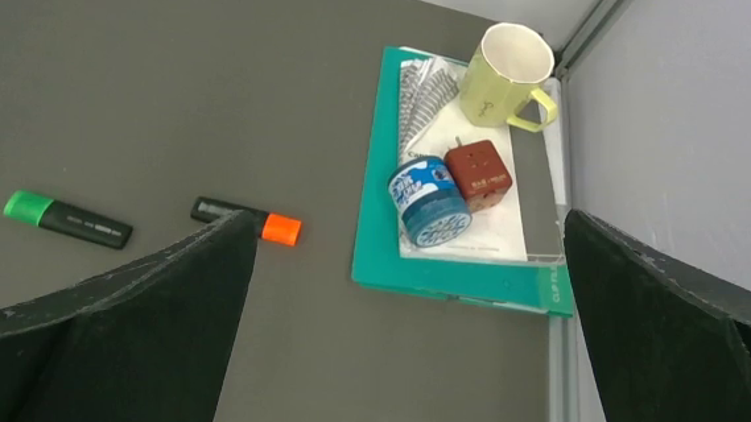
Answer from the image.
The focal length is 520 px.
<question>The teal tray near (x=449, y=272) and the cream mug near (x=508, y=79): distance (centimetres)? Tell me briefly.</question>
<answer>~20.8 centimeters</answer>
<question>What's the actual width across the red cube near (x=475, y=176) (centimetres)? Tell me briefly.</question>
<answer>Approximately 5.7 centimeters.</answer>
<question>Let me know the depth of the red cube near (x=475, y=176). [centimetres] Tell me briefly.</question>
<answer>I'd estimate 53.2 centimeters.</answer>
